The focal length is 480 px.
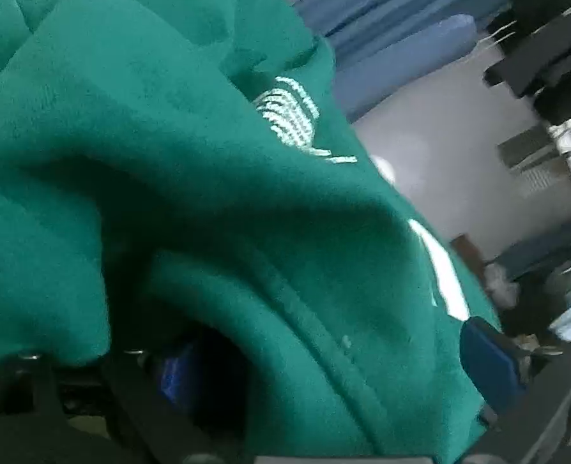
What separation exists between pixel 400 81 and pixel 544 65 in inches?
21.03

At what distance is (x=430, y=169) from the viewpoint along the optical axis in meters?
2.366

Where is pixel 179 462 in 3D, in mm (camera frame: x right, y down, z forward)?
(-17, 34, 65)

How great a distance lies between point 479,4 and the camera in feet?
6.173

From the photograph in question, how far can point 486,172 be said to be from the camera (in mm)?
2313

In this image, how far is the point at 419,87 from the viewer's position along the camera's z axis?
2.154 m

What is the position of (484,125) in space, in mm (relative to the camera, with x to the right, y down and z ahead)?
(967, -527, 2195)

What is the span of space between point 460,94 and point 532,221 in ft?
2.775

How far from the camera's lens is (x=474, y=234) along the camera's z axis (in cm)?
251.6

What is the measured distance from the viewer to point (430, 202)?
2458 mm

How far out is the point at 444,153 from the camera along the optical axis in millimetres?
2310

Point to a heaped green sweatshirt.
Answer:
(123, 120)

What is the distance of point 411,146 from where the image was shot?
2.316m

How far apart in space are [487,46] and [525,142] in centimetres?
47.9
